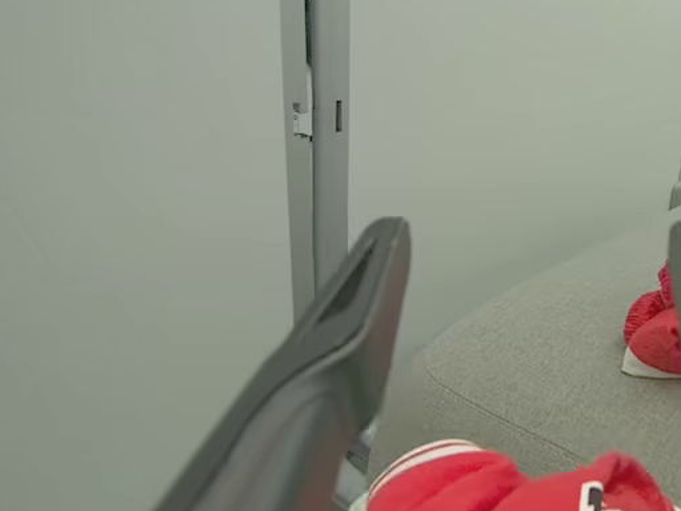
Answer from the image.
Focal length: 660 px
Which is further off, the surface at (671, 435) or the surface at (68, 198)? the surface at (68, 198)
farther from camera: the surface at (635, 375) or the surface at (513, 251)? the surface at (513, 251)
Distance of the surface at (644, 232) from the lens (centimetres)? 73.2 cm
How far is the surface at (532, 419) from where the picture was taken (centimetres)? 46.3 cm
